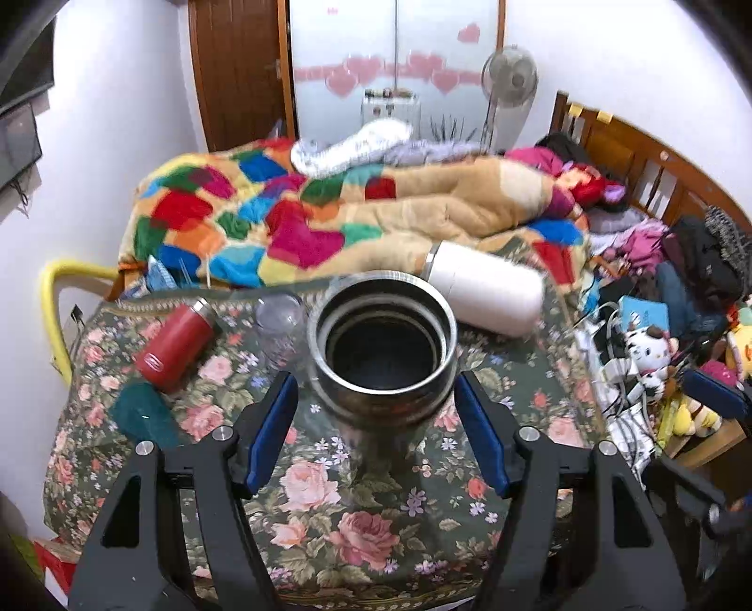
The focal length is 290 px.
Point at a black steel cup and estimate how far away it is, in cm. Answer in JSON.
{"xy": [385, 350], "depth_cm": 13.8}
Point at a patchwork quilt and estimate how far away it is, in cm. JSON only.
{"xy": [329, 216], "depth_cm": 67.5}
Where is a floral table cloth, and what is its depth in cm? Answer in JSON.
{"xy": [329, 494], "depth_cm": 22.9}
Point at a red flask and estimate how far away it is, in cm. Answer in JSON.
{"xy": [176, 346], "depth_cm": 28.3}
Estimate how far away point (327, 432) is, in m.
0.271
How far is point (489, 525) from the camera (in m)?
0.201
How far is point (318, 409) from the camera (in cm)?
28.7
